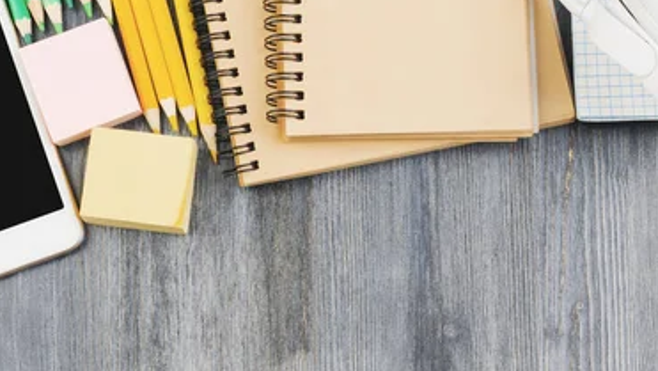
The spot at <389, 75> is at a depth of 21.6 inches.
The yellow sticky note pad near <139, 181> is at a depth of 21.6 inches.
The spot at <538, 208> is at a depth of 22.3 inches.
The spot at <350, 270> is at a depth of 22.3 inches.
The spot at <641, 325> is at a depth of 22.3 inches.
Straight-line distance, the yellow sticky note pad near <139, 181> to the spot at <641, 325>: 9.6 inches.
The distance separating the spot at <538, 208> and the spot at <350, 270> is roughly 3.7 inches.
